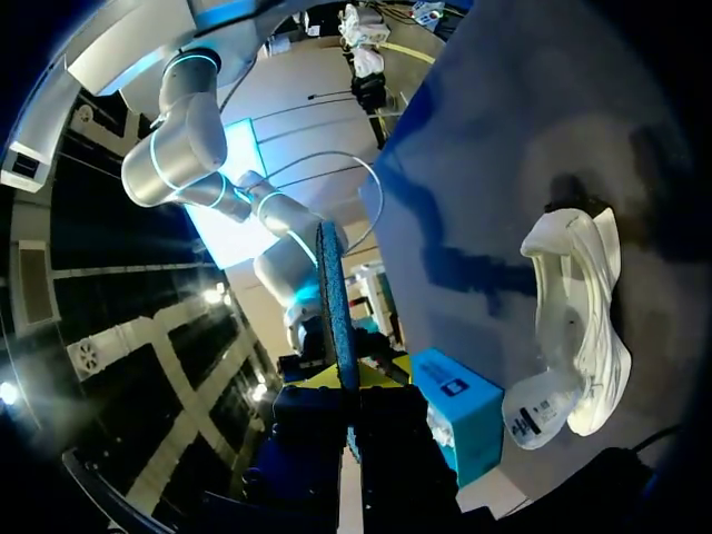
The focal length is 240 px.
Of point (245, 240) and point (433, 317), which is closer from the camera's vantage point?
point (433, 317)

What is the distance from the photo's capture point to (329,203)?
2.12 m

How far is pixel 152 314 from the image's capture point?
10.533ft

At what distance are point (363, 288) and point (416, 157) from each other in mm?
1580

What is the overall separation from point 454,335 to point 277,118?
2.37 meters

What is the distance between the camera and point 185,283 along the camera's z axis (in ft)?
14.56

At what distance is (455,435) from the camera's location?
0.36 m

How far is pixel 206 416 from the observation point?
3.58 m

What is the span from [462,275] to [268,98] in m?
2.45

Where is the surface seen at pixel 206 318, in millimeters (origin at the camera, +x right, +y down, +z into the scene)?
(-3616, 1137, 4889)

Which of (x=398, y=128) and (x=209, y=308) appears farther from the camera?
(x=209, y=308)

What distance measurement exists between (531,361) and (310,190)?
210.4 centimetres

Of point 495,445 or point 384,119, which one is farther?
point 384,119

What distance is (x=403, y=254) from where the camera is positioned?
753 millimetres

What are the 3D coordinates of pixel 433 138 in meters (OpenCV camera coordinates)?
(0.155, -0.260, 0.386)

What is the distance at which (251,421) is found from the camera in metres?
5.06

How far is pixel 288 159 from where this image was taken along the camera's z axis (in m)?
1.99

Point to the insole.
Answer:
(335, 312)
